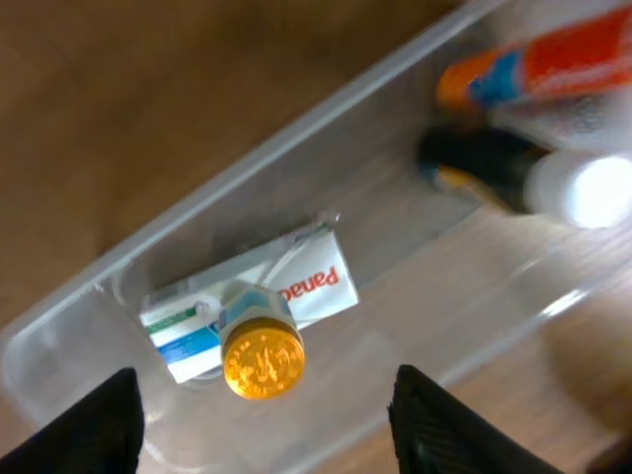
Measured only along the gripper's pointing direction, how far away from the fingertips is the gold embossed lid seen at <262, 348>? Use cm. Leave out the unit.

8.7

Is the robot's tool lined up with the gold embossed lid seen at <262, 348>, allowing 2.7 centimetres of error? (yes/no)

no

